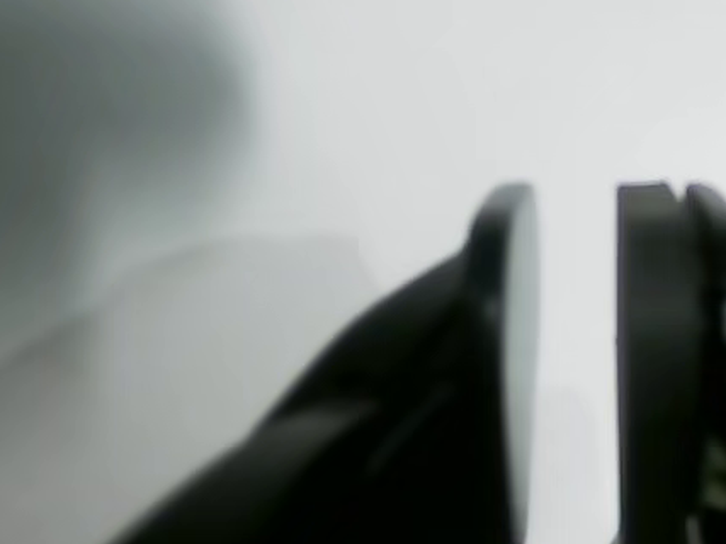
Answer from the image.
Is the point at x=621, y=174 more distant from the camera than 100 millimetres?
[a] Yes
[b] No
[a]
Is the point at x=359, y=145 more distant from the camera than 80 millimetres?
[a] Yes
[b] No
[a]
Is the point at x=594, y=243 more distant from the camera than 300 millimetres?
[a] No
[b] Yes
[a]
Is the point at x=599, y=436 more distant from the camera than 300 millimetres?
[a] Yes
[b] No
[b]
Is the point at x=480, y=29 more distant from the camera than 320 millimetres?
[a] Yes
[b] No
[b]
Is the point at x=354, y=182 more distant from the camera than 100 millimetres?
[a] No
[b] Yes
[b]
